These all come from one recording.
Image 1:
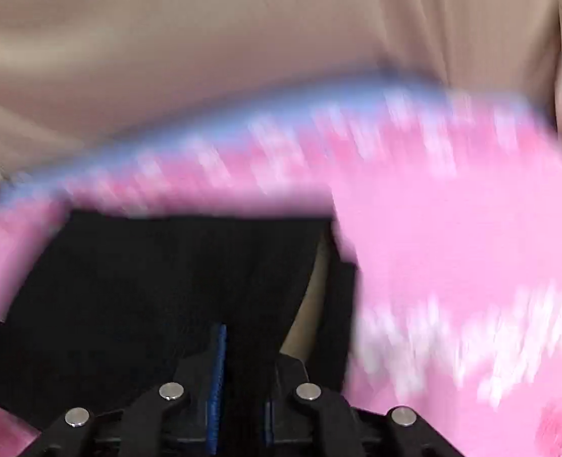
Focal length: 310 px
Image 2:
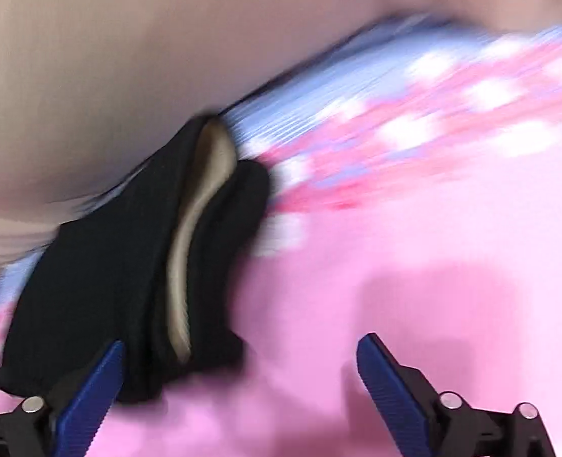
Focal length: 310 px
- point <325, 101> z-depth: 25 cm.
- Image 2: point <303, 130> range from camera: 25 cm.
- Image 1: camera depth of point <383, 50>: 37 cm.
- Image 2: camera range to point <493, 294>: 12 cm.
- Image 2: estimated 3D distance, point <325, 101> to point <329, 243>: 14 cm.
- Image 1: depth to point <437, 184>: 28 cm.
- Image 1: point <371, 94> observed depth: 40 cm.
